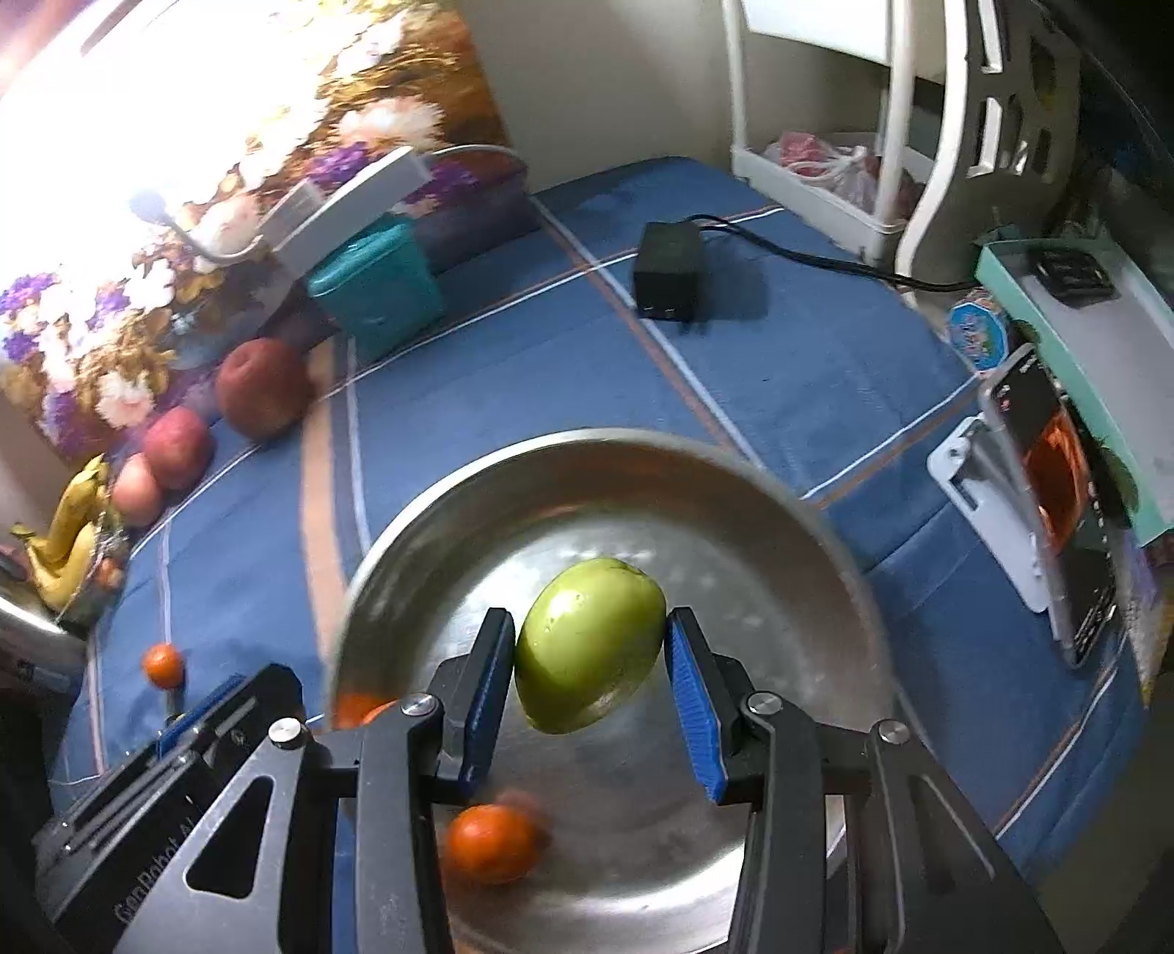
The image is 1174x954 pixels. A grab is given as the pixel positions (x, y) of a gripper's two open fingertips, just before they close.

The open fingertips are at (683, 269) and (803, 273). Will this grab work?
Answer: No

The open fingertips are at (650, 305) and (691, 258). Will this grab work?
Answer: No

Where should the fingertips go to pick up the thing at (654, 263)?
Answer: [[627, 276], [718, 284]]

